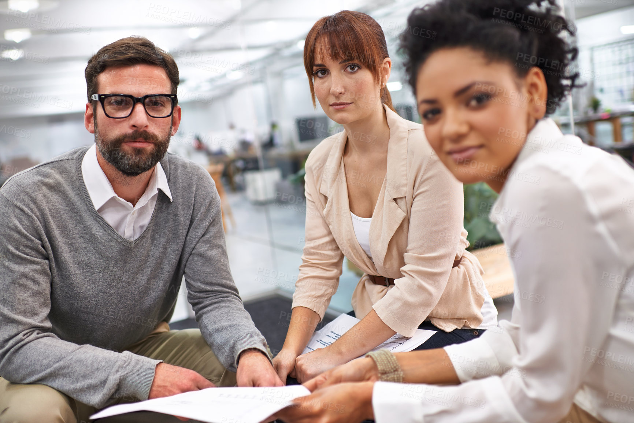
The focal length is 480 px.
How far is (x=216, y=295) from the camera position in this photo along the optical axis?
1.54 m

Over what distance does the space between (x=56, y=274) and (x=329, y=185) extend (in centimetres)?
84

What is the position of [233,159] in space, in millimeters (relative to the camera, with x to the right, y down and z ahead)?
(-738, -455, 4223)

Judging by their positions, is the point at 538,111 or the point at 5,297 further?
the point at 5,297

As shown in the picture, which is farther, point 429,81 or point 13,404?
point 13,404

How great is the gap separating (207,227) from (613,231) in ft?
3.96

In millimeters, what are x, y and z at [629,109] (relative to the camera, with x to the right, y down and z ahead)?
(1507, -491, 2311)

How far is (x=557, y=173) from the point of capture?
2.28ft

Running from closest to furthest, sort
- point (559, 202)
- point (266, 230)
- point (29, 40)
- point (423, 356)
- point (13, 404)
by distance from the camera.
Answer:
point (559, 202) < point (423, 356) < point (13, 404) < point (29, 40) < point (266, 230)

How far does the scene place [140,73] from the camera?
1483 mm

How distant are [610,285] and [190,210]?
4.03ft

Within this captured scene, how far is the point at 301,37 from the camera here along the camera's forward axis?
341cm

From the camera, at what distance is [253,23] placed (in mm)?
3822

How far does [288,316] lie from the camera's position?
10.8 feet

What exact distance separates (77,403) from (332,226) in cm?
88

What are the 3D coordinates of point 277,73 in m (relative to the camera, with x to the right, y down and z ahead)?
(-0.30, -1.05, 3.64)

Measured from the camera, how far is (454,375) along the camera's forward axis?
0.97 metres

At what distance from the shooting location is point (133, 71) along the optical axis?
1481mm

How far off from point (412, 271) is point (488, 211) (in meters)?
1.74

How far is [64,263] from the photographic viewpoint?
1385mm

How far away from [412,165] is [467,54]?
0.62m

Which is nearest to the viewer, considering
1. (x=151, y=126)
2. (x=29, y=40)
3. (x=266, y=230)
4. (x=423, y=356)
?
(x=423, y=356)

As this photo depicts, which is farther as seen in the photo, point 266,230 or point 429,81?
point 266,230
